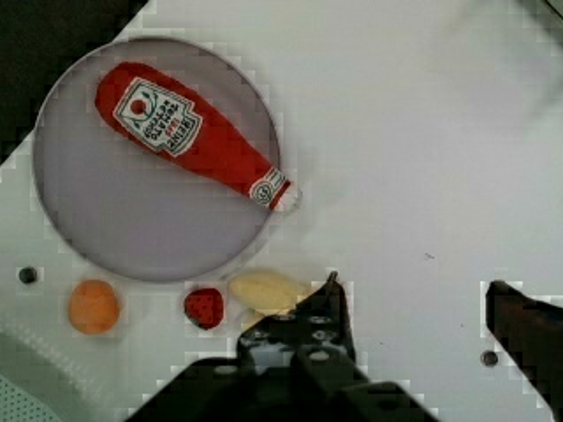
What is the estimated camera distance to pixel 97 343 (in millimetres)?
578

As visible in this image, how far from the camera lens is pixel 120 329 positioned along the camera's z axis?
57.7 cm

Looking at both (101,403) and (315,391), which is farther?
(101,403)

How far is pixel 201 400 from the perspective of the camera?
9.3 cm

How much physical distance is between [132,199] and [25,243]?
12.3 centimetres

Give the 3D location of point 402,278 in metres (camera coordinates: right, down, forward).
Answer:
(0.127, 0.071, 0.566)

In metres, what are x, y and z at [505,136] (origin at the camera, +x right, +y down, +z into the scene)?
(0.238, -0.080, 0.565)

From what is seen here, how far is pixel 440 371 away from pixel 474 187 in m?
0.197

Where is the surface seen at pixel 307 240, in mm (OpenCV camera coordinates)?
(27, 31, 572)

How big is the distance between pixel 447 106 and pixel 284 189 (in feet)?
0.647

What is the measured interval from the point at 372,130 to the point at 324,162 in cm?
6.1

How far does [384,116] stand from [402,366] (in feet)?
0.866

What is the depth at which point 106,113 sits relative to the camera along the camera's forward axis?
53.8 centimetres

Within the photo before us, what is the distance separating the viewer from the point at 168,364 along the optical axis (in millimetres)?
574

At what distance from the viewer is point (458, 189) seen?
56.5cm

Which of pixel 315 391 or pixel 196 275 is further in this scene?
pixel 196 275

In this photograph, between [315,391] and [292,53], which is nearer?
[315,391]

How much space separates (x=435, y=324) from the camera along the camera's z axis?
564 mm

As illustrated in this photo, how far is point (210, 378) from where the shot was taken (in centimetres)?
10.1

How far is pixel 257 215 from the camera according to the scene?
56.3cm
